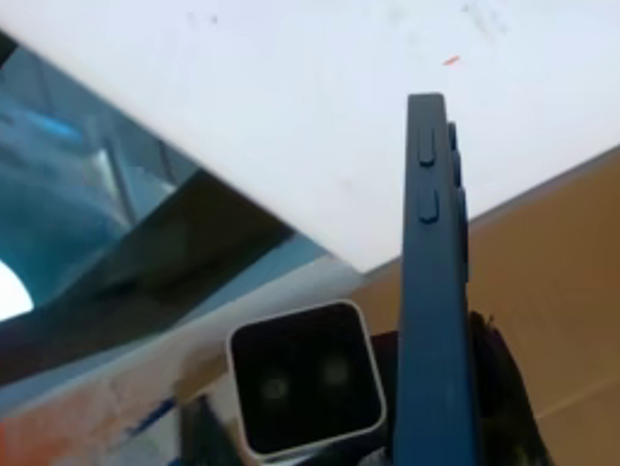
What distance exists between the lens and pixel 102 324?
90.6 cm

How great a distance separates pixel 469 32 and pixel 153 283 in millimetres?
456

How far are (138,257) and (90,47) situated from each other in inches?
14.88

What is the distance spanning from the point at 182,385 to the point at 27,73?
20.20 inches

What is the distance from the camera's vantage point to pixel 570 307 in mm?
814

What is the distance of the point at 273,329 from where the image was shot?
0.24 metres

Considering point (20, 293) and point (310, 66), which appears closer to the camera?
point (310, 66)

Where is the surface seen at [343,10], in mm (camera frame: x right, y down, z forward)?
(21, -126, 445)

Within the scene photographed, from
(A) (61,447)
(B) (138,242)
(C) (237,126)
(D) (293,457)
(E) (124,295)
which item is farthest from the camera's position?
(A) (61,447)

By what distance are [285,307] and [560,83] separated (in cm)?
41.7

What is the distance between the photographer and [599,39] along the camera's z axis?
0.57 meters

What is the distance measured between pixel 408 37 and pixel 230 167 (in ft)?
0.53

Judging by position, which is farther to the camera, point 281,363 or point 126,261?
point 126,261

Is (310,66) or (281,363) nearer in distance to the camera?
(281,363)

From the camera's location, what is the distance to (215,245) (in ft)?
2.63

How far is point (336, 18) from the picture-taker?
449mm

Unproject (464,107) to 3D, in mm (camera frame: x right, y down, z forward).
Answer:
(123, -99, 606)

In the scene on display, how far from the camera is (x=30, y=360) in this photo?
0.95 meters

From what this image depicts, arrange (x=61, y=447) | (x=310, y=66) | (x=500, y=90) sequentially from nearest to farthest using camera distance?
(x=310, y=66) → (x=500, y=90) → (x=61, y=447)

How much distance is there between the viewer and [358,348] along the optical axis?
0.773 feet

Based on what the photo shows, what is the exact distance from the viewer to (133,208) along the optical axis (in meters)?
0.68

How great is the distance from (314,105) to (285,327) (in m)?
0.31

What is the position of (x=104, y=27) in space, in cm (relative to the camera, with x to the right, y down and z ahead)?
(-9.8, -10.1, 40.1)
